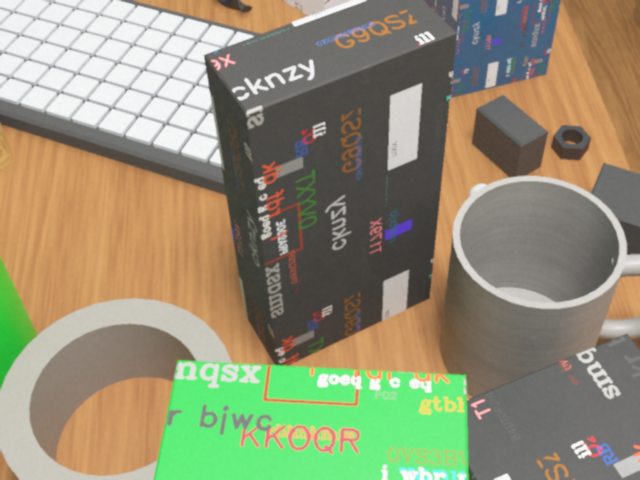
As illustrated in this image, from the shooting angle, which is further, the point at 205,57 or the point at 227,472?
the point at 205,57

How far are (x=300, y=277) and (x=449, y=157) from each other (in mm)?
177

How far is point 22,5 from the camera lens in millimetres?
646

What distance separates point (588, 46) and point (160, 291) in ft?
5.684

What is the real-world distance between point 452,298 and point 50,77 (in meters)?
0.313

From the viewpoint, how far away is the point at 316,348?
0.478 meters

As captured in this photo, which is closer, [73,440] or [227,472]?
[227,472]

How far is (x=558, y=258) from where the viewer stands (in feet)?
1.535

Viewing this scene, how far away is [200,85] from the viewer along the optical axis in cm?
59.1

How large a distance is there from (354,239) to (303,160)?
0.067m

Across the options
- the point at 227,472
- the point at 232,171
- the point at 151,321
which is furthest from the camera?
the point at 151,321

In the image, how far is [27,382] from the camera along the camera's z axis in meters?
0.420

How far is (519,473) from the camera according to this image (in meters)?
0.337

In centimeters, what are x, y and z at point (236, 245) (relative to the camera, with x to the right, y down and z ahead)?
(-4.0, 0.3, 44.6)

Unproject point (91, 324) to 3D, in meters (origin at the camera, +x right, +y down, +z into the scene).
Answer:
(-0.106, 0.039, 0.439)

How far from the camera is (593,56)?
2022 millimetres

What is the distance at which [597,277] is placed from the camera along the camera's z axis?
0.444 metres
